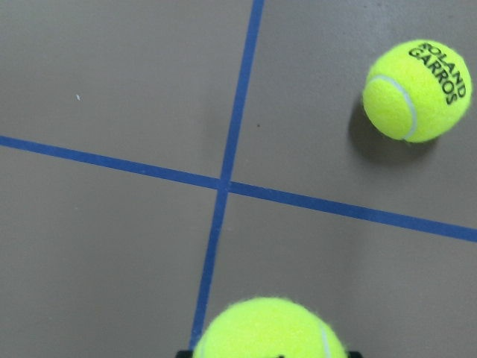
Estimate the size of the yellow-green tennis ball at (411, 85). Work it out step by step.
Actual span ≈ 7.1 cm
Opposite edges: (382, 56), (453, 126)
Span in pixels = √((453 − 382)² + (126 − 56)²) = 100 px
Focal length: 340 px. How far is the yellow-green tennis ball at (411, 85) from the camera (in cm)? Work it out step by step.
Depth = focal length × actual span ÷ span in pixels = 340 × 7.1 ÷ 100 = 24.1 cm
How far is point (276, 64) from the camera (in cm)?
30.9
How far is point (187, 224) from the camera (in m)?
0.326
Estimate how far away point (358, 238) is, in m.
0.293
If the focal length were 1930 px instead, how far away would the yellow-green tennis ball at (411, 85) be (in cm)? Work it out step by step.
Depth = focal length × actual span ÷ span in pixels = 1930 × 7.1 ÷ 100 = 137.0 cm
